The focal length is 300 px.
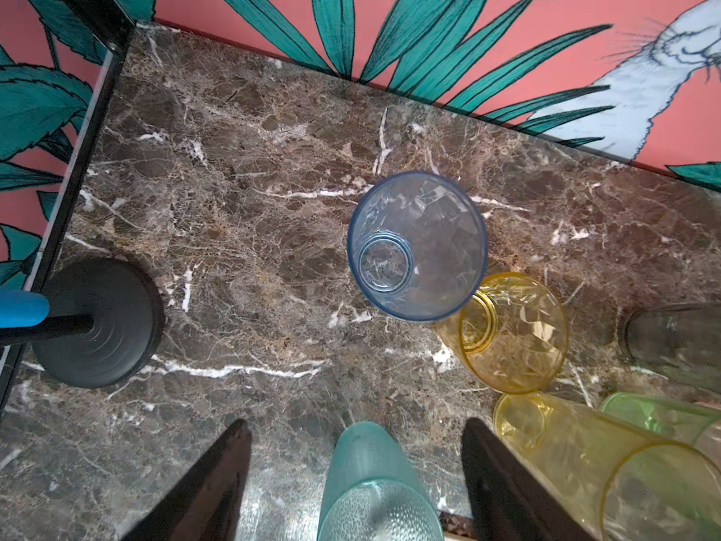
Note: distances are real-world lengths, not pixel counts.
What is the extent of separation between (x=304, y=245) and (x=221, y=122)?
0.492 ft

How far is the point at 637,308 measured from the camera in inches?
13.25

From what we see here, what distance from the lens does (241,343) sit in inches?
11.87

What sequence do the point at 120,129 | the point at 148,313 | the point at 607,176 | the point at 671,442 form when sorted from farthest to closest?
1. the point at 607,176
2. the point at 120,129
3. the point at 148,313
4. the point at 671,442

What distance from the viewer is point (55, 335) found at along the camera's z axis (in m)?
0.24

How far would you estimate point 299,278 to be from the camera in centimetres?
31.0

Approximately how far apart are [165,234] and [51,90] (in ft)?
0.62

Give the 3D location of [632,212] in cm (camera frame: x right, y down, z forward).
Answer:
(30.0, -6.1, 34.1)

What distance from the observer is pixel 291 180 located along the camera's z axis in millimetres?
315

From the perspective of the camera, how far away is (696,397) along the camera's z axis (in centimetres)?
33.7

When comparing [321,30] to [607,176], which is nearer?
[321,30]

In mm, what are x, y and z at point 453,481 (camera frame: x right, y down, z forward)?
(92, 195, 310)

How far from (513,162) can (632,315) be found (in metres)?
0.19

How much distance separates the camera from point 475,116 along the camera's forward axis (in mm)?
354

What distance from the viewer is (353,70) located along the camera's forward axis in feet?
1.08

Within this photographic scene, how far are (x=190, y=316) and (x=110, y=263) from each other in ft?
0.28

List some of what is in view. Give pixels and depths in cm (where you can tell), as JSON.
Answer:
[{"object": "marble worktop", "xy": [234, 187], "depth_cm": 31.0}, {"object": "short amber tumbler", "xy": [514, 332]}, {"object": "blue-grey tumbler", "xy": [417, 244]}, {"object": "teal tumbler", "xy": [375, 478], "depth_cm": 19.5}]

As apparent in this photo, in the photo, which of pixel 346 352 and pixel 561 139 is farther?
pixel 561 139
